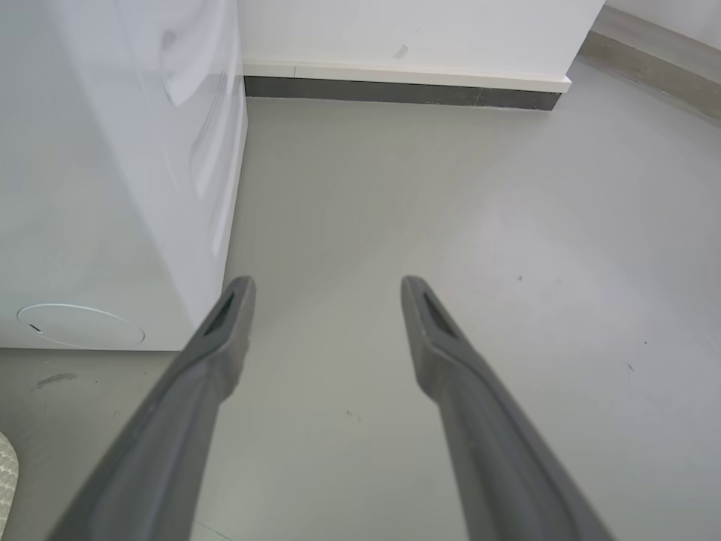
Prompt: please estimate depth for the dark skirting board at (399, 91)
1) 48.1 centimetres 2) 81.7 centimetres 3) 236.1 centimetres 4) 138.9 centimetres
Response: 2) 81.7 centimetres

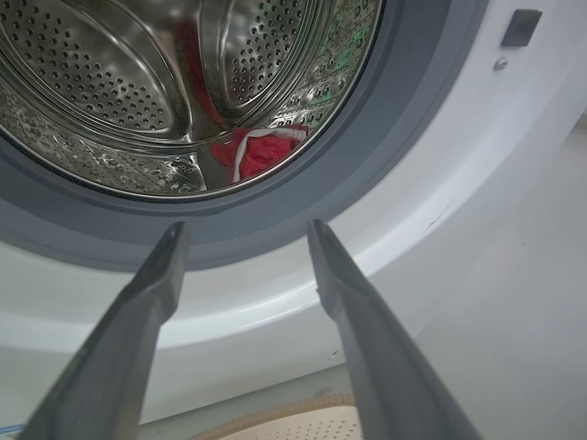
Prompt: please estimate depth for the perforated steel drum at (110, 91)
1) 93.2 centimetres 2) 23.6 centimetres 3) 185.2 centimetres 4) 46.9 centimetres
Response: 4) 46.9 centimetres

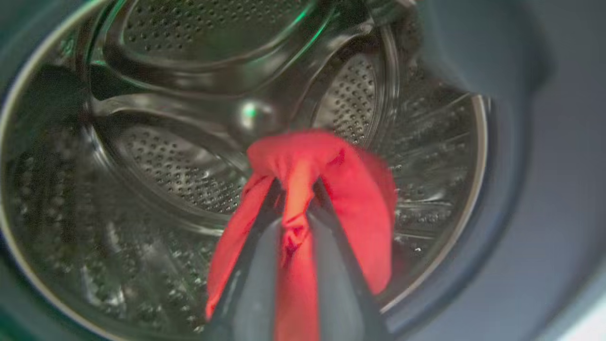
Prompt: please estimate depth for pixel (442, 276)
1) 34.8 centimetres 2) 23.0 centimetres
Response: 2) 23.0 centimetres

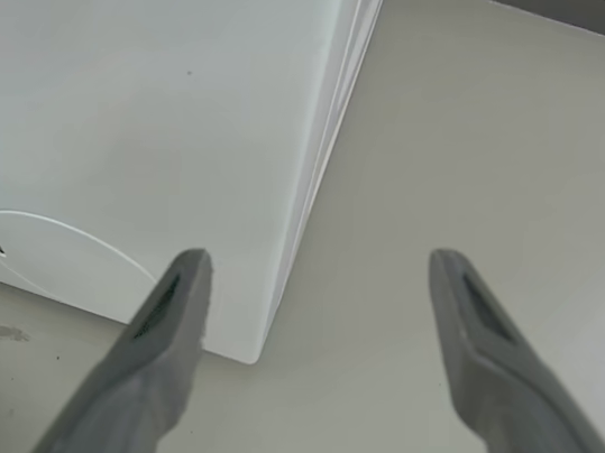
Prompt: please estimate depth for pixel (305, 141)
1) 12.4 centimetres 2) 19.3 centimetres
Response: 2) 19.3 centimetres

